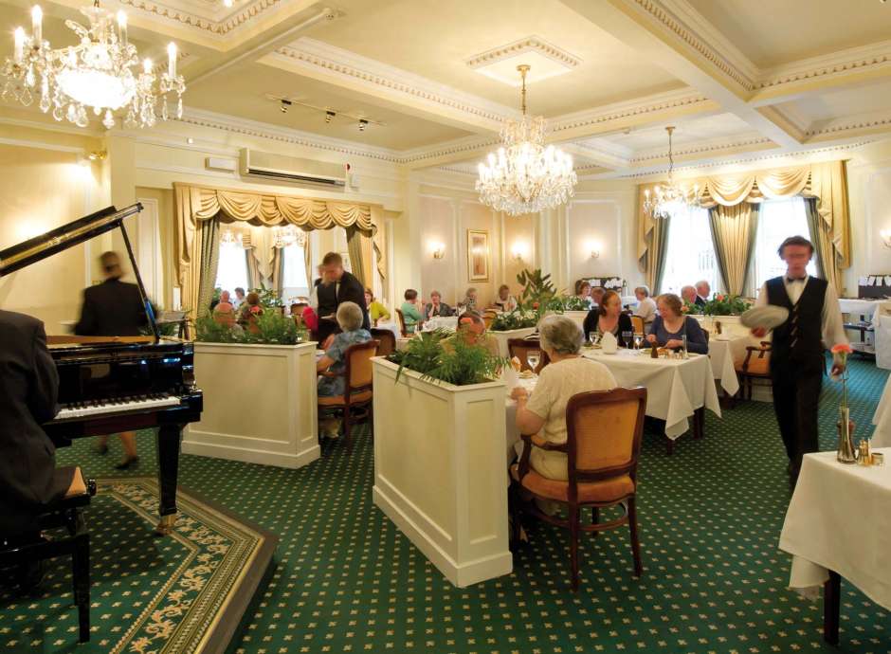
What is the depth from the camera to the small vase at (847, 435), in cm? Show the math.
Edge pixels: (847, 407), (846, 463)
Real size across the line of sight ~ 21.5 cm
Apparent size = sqrt((847 - 846)**2 + (463 - 407)**2) = 56 px
Focal length ~ 590 px
Distance = focal length * real size / apparent size = 590 * 21.5 / 56 = 226.5 cm
